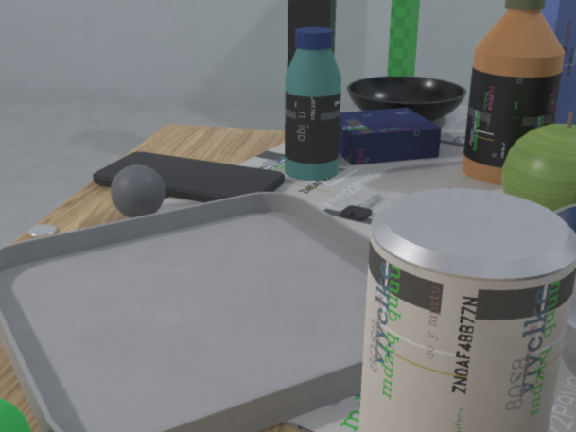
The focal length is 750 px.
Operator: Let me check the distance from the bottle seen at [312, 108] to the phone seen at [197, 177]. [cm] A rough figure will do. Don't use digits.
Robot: Eleven centimetres.
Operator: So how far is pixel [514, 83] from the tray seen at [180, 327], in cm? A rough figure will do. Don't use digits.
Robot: Thirty-four centimetres.
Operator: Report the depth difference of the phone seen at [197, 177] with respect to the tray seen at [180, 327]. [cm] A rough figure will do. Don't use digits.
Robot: Twenty centimetres.
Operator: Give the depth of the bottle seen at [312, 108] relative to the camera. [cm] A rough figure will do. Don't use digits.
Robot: Sixty centimetres.
